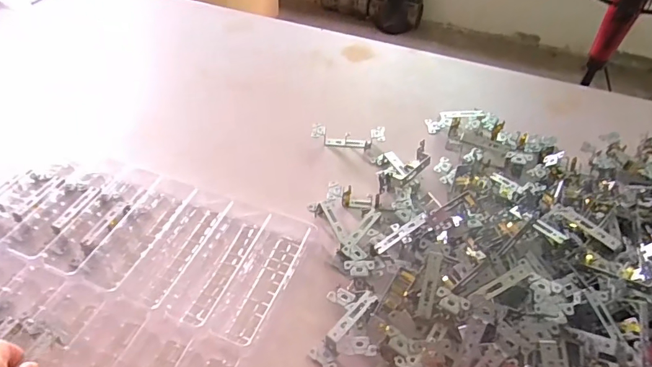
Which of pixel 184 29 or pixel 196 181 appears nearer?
pixel 196 181

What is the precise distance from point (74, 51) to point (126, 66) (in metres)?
0.138

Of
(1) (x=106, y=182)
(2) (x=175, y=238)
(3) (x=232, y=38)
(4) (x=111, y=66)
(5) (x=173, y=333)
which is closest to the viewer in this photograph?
(5) (x=173, y=333)

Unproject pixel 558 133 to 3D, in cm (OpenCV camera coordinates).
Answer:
(35.6, -7.6, 70.2)

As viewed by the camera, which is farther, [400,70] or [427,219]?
[400,70]

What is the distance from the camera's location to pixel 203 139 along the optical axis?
67.5 cm

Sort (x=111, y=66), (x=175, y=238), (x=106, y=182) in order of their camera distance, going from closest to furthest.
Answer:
(x=175, y=238), (x=106, y=182), (x=111, y=66)

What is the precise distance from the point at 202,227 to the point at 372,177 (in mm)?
237

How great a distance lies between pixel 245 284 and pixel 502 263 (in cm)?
28.2

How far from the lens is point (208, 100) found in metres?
0.747

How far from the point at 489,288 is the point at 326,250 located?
0.189 metres

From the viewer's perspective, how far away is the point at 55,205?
22.50 inches

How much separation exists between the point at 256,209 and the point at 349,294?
0.176 metres

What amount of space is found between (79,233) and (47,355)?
0.506 feet

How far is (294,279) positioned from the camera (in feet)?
1.711

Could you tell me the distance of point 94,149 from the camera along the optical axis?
659 millimetres

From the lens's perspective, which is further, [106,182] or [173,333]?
[106,182]

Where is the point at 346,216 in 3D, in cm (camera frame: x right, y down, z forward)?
(2.6, 4.2, 58.6)

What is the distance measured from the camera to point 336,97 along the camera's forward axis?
76.7 cm

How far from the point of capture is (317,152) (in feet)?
2.197

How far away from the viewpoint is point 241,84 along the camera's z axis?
2.603ft

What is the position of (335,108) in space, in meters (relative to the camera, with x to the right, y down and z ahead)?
(0.016, -0.123, 0.748)

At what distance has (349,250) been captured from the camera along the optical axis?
52.6 centimetres
